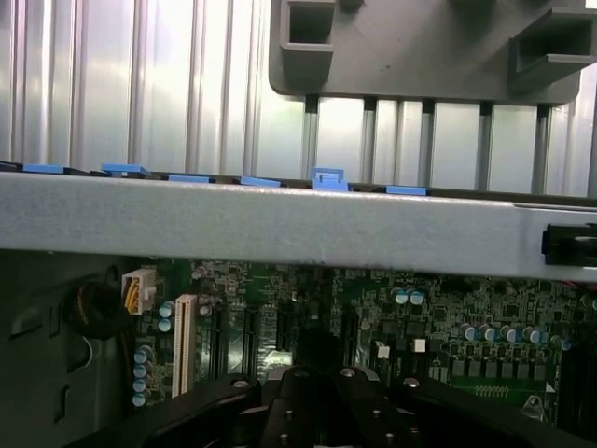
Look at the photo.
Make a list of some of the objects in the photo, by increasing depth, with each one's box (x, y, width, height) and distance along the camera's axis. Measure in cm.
gray plastic part: [508, 7, 89, 86]; 22.2 cm
green motherboard: [136, 259, 461, 164]; 23.2 cm
gray plastic part: [270, 0, 325, 105]; 24.1 cm

